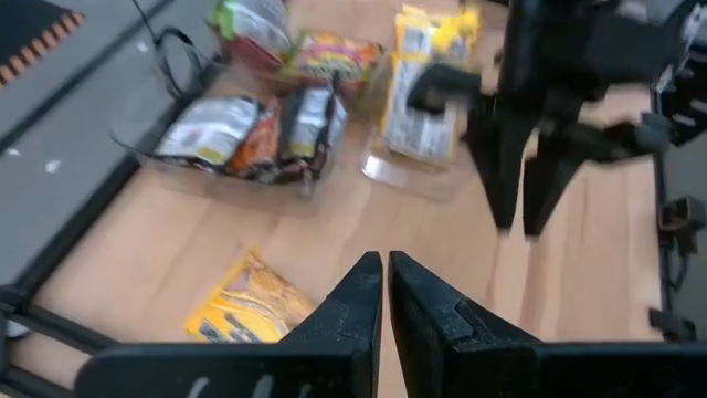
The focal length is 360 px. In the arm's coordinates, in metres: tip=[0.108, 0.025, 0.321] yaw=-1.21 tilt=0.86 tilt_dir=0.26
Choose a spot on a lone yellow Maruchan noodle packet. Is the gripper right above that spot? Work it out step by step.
Lone yellow Maruchan noodle packet: pixel (249, 304)
Going straight down, the gripper lands at: (331, 361)
Error right in the image ≈ -0.091 m
Error up in the image ≈ 0.053 m
Image right, in the arm's axes = (cos(yaw), sin(yaw)) = (cos(-1.21), sin(-1.21)) = (0.353, -0.936)
Image up, in the arm's axes = (-sin(yaw), cos(yaw)) = (0.936, 0.353)
Move = error right × image right + error up × image up = -0.091 × (0.353, -0.936) + 0.053 × (0.936, 0.353) = (0.017, 0.104) m
Target = tip + move = (0.108, 0.025) + (0.017, 0.104) = (0.125, 0.129) m
Length of the move = √(0.017² + 0.104²) = 0.105 m
Lined up (within 0.02 m)? 0.105 ≥ 0.02, so no
